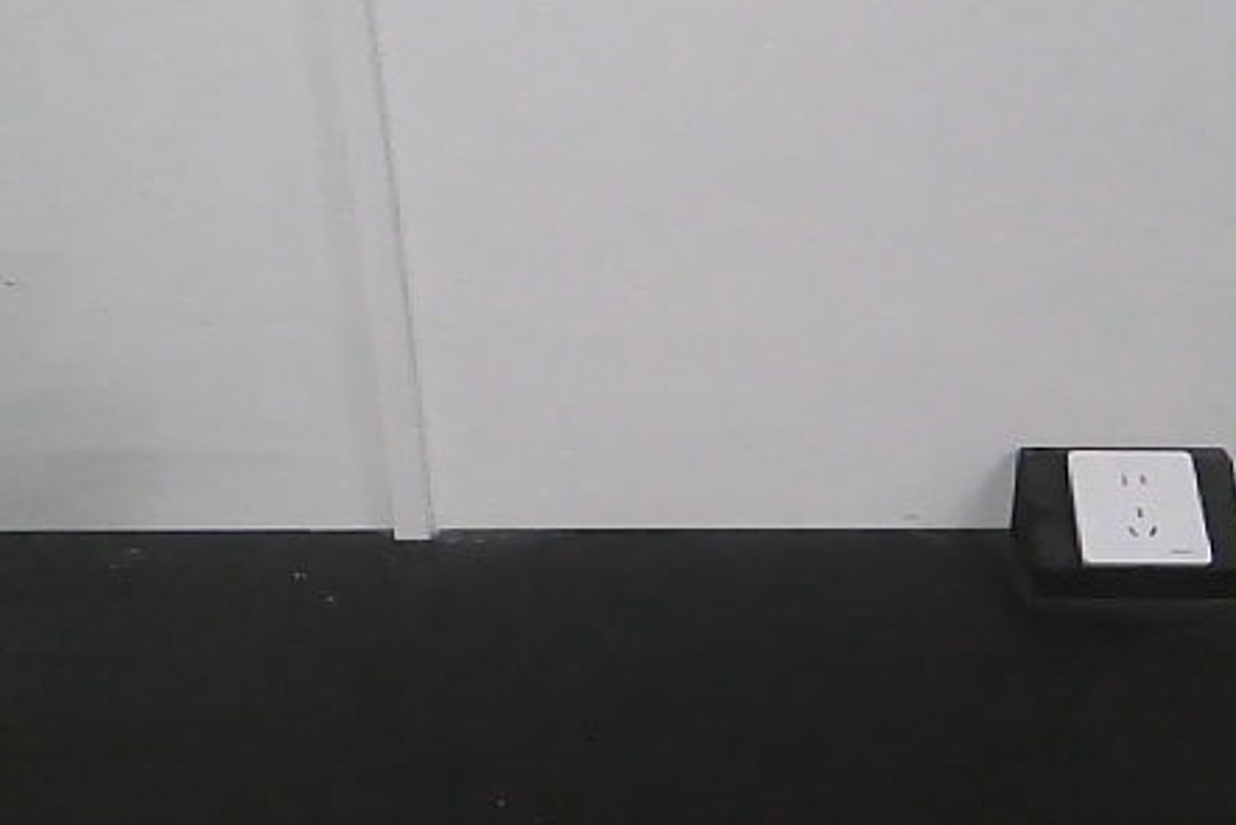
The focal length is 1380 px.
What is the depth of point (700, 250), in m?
0.92
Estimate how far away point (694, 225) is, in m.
0.91
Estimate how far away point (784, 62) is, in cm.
86.7
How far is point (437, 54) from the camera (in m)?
0.86
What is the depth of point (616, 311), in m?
0.94
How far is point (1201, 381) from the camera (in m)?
0.96
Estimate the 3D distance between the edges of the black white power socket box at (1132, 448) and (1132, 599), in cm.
10.6
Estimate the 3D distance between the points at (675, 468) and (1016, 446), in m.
0.24
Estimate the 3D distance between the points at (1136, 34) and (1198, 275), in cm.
16.8
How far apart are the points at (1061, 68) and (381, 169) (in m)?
0.44
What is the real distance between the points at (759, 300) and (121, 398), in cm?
45.8
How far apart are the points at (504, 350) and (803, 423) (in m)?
0.21
